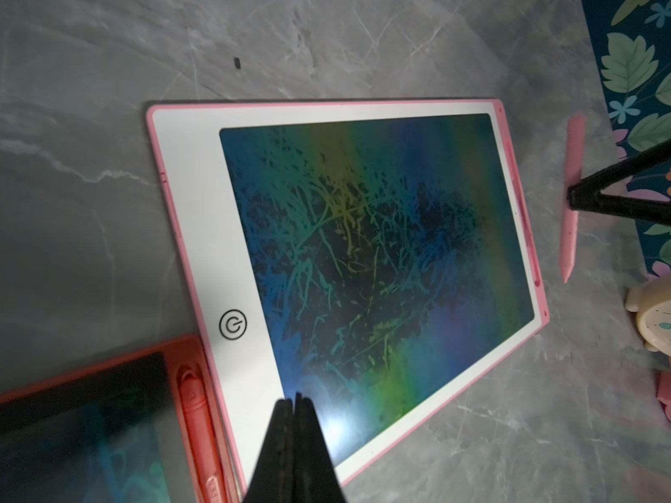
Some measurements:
The estimated depth of the spot at (x=441, y=107) from the camera is 22 centimeters.
Between the spot at (x=570, y=222) and the spot at (x=19, y=180), the more distant from the lens is the spot at (x=570, y=222).
The image puts the spot at (x=232, y=403) at a depth of 12 centimeters.
The straight-line distance between the spot at (x=441, y=107) and the spot at (x=157, y=360) is 24 centimeters.
Weighing the spot at (x=157, y=360) against the spot at (x=305, y=17) for camera distance, the nearer is the spot at (x=157, y=360).
The spot at (x=389, y=306) has a depth from the camera of 18 centimeters.
